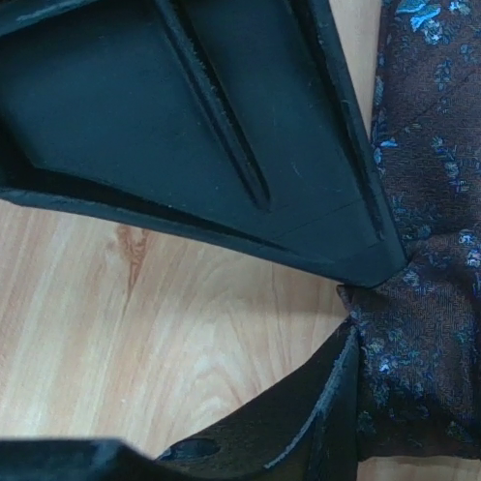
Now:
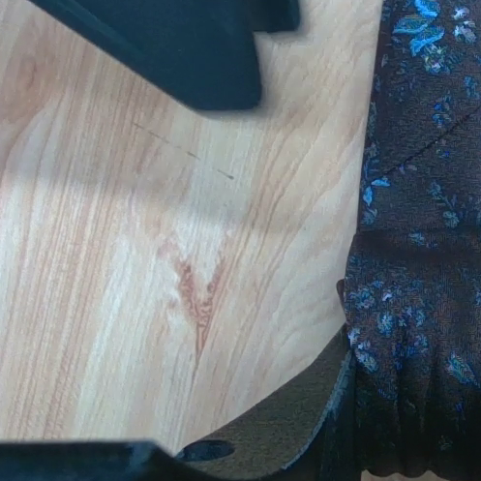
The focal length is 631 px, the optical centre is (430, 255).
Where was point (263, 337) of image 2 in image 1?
[189, 272]
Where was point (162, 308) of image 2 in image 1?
[101, 249]
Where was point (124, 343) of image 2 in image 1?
[66, 280]
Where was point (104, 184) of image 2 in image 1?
hidden
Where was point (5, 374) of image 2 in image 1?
out of view
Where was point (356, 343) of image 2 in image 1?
on the gripper
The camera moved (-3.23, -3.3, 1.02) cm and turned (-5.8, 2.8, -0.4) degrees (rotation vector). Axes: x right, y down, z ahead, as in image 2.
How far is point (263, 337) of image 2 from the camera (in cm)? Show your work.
In image 1: (189, 272)
Lens distortion: small
Without the rotation = (189, 272) rotated by (5.8, -2.8, 0.4) degrees = (152, 206)
Parallax in y = 206 - 337 = -131 px
Pixels from centre = 206 - 255 = -49 px
Depth = (focal length × move down - pixels from centre × move ahead) / parallax = (631 × (-3.3) - (-49) × 1.02) / (-131) = (-2082.3 - (-49.98)) / (-131) = -2032.32 / (-131) = 15.5 cm
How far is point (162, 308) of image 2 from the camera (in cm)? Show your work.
In image 1: (101, 249)
Lens distortion: small
Without the rotation = (101, 249) rotated by (5.8, -2.8, 0.4) degrees = (59, 181)
Parallax in y = 181 - 308 = -127 px
Pixels from centre = 181 - 255 = -74 px
Depth = (focal length × move down - pixels from centre × move ahead) / parallax = (631 × (-3.3) - (-74) × 1.02) / (-127) = (-2082.3 - (-75.48)) / (-127) = -2006.82 / (-127) = 15.8 cm
